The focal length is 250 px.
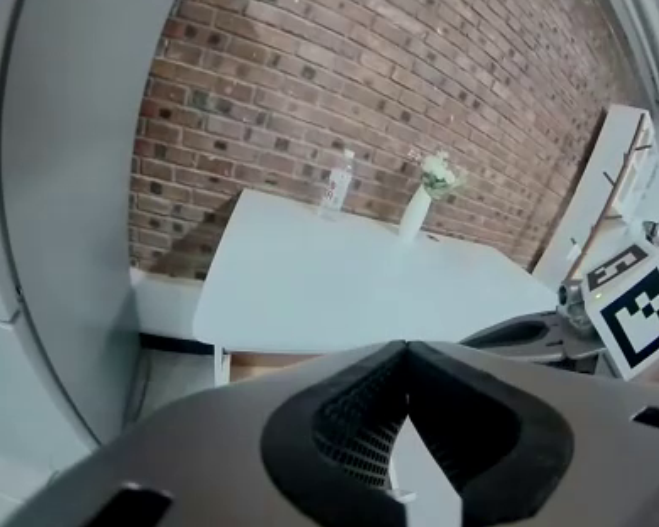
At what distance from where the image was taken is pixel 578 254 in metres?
0.882

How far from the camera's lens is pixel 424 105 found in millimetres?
759

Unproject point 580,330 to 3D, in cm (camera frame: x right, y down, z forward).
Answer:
(18.0, 6.0, 13.3)

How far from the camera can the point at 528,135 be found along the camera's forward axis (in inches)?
35.07

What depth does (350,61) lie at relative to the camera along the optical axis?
65.0 centimetres

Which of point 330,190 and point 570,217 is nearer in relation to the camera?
point 330,190

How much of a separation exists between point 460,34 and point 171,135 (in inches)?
40.87

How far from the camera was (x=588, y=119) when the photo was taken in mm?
878

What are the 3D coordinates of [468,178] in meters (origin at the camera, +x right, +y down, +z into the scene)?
(0.604, -0.371, 0.965)

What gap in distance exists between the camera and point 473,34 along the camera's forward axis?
611 mm

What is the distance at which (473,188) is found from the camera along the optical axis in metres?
0.999

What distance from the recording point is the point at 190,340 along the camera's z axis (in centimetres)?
105.5

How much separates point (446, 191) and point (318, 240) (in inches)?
17.80

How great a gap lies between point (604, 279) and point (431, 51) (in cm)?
93.0

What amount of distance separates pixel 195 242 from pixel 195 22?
26.82 inches

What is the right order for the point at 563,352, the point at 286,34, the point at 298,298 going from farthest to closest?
the point at 286,34 → the point at 298,298 → the point at 563,352

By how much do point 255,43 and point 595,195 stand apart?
186.1 cm

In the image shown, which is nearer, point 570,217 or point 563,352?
point 563,352

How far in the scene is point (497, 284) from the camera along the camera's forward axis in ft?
2.555

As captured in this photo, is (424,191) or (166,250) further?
(166,250)

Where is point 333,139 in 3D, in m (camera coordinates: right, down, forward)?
(0.000, -0.405, 0.787)

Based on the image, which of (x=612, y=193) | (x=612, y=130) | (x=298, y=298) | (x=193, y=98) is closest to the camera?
(x=298, y=298)

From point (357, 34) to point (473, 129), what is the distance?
0.598 m
